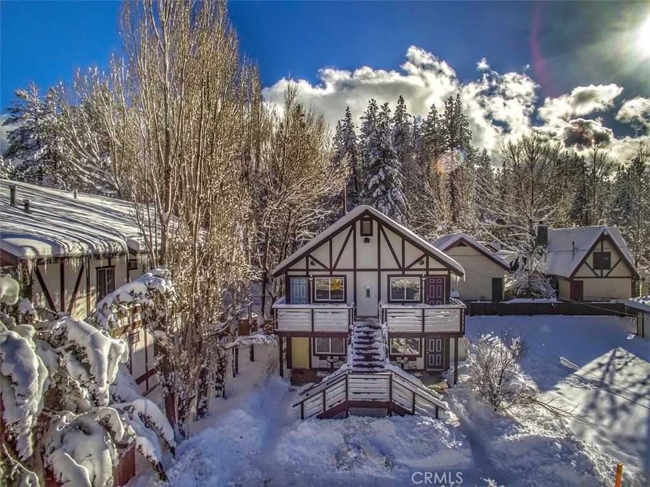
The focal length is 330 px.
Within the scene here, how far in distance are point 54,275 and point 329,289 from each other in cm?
1010

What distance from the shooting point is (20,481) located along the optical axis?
433 centimetres

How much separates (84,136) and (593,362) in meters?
28.4

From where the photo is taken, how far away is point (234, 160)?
1256cm

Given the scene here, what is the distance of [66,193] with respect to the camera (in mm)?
12445

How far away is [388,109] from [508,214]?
1676 centimetres

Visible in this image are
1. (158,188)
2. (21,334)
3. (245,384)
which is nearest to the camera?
(21,334)

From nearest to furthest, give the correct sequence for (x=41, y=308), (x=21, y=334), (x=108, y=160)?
(x=21, y=334) < (x=41, y=308) < (x=108, y=160)

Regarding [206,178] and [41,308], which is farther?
[206,178]

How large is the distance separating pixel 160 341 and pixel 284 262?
24.3 feet

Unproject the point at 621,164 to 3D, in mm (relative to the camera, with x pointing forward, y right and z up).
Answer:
(36094, 32174, 8603)

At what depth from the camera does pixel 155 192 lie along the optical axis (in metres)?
8.34

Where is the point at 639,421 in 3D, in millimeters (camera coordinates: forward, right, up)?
(10922, 10319, -5852)

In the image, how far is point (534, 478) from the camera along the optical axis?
8523 millimetres

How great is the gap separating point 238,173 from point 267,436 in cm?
997

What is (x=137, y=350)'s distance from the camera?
38.6ft

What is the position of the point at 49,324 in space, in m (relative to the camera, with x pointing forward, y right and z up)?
(5.53, -4.58, -1.35)

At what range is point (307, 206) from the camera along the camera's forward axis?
63.7 ft

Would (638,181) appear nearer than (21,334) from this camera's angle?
No

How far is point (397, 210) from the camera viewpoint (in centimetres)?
2830

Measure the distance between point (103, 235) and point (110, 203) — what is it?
5623mm

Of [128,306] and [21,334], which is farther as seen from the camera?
[128,306]

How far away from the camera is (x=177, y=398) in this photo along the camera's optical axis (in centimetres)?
891
